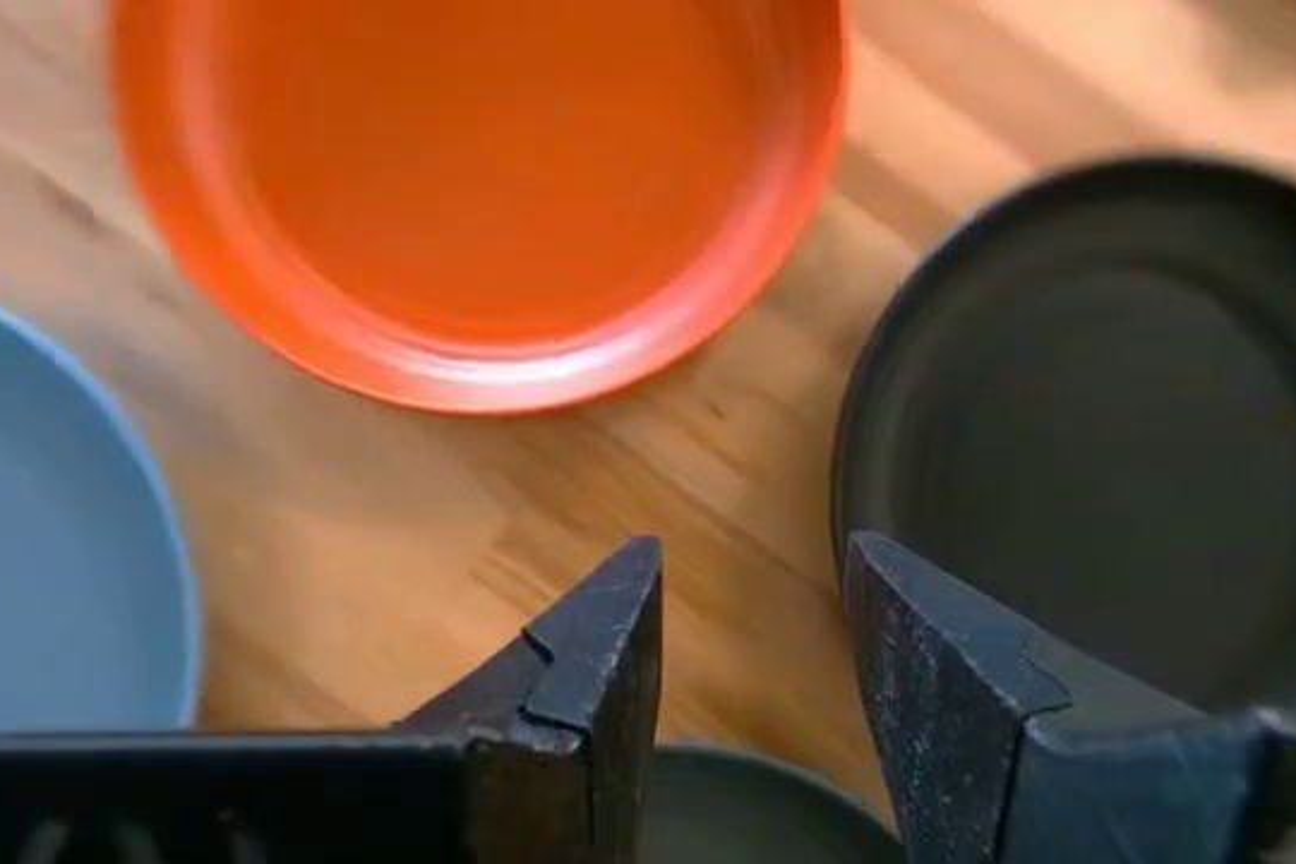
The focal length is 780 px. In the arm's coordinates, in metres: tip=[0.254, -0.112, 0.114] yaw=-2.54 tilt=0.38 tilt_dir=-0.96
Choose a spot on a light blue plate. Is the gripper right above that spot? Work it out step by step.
Light blue plate: pixel (49, 579)
Spot straight below the gripper: (720, 504)
Gap right in the image ≈ -0.201 m
Gap up in the image ≈ -0.022 m
Image right, in the arm's axes = (cos(yaw), sin(yaw)) = (cos(-2.54), sin(-2.54)) = (-0.824, -0.566)
Image up, in the arm's axes = (-sin(yaw), cos(yaw)) = (0.566, -0.824)
Move = gap right * image right + gap up * image up = -0.201 * (-0.824, -0.566) + (-0.022) * (0.566, -0.824) = (0.153, 0.132) m
New position = tip + move = (0.254, -0.112) + (0.153, 0.132) = (0.407, 0.020) m
Length of the move = sqrt(0.153^2 + 0.132^2) = 0.202 m
Lined up (within 0.02 m)? 0.202 >= 0.02, so no
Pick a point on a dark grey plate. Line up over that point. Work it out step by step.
Dark grey plate: pixel (742, 812)
Spot straight below the gripper: (720, 504)
Gap right in the image ≈ 0.007 m
Gap up in the image ≈ -0.089 m
Image right, in the arm's axes = (cos(yaw), sin(yaw)) = (cos(-2.54), sin(-2.54)) = (-0.824, -0.566)
Image up, in the arm's axes = (-sin(yaw), cos(yaw)) = (0.566, -0.824)
Move = gap right * image right + gap up * image up = 0.007 * (-0.824, -0.566) + (-0.089) * (0.566, -0.824) = (-0.056, 0.069) m
New position = tip + move = (0.254, -0.112) + (-0.056, 0.069) = (0.198, -0.043) m
Length of the move = sqrt((-0.056)^2 + 0.069^2) = 0.089 m
Lined up already (within 0.02 m)? 0.089 >= 0.02, so no
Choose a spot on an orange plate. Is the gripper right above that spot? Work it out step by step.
Orange plate: pixel (486, 190)
Spot straight below the gripper: (720, 504)
Gap right in the image ≈ -0.070 m
Gap up in the image ≈ 0.094 m
Image right, in the arm's axes = (cos(yaw), sin(yaw)) = (cos(-2.54), sin(-2.54)) = (-0.824, -0.566)
Image up, in the arm's axes = (-sin(yaw), cos(yaw)) = (0.566, -0.824)
Move = gap right * image right + gap up * image up = -0.070 * (-0.824, -0.566) + 0.094 * (0.566, -0.824) = (0.111, -0.038) m
New position = tip + move = (0.254, -0.112) + (0.111, -0.038) = (0.365, -0.150) m
Length of the move = sqrt(0.111^2 + (-0.038)^2) = 0.117 m
Lined up (within 0.02 m)? 0.117 >= 0.02, so no
